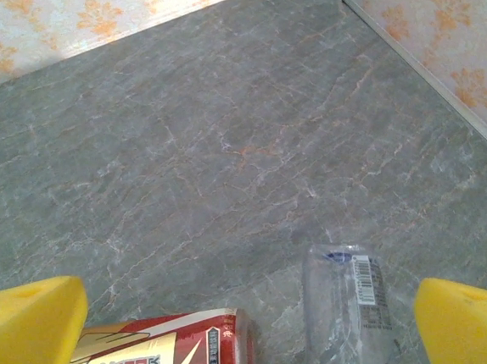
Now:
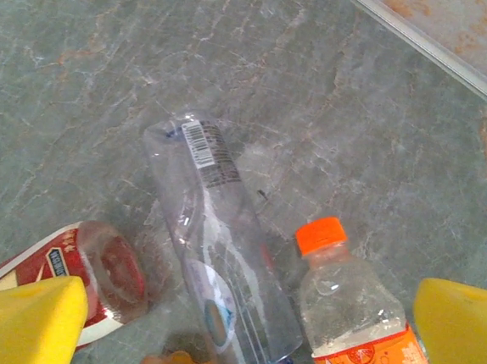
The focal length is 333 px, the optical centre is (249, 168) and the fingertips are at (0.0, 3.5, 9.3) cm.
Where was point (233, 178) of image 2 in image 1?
[387, 325]
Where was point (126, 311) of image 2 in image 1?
out of view
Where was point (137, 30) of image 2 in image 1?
[313, 147]
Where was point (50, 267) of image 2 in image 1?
[206, 344]
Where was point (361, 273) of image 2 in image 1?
out of view
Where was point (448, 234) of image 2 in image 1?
out of view
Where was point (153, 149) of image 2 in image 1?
[315, 266]
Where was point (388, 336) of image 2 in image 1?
out of view
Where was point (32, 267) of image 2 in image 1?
[191, 337]
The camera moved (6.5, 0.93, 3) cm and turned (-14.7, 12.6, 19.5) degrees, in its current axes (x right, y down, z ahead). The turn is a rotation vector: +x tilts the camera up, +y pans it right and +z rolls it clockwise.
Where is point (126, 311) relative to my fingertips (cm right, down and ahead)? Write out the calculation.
In image 1: out of view, so can't triangulate
Depth by eye ≈ 19.4 cm
Right of the camera = (x - centre x) × depth / focal length = (126 - 249) × 19.4 / 333 = -7.2 cm
Down from the camera = (y - centre y) × depth / focal length = (311 - 168) × 19.4 / 333 = 8.3 cm
Offset = (right, down, depth) - fingertips = (-7.2, 8.3, 19.4) - (0.0, 3.5, 9.3) = (-7.2, 4.8, 10.1) cm
Between the fingers? no
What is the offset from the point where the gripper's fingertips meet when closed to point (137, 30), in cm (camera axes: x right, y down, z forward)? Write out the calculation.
In image 1: (313, 147)
Lens distortion: small
Without the rotation = (313, 147) rotated by (14.7, -12.6, -19.5) degrees = (215, 51)
Shift in x = 215 - 137 = 78 px
Pixels from centre = 215 - 249 = -34 px
Depth = (focal length × move right - pixels from centre × move ahead) / shift = (333 × 6.5 - (-34) × 3) / 78 = (2164.5 - (-102)) / 78 = 2266.5 / 78 = 29.1 cm
Right of the camera ≈ -9.8 cm
Down from the camera ≈ -12.2 cm
Offset = (right, down, depth) - fingertips = (-9.8, -12.2, 29.1) - (0.0, 3.5, 9.3) = (-9.8, -15.7, 19.8) cm
Between the fingers? no
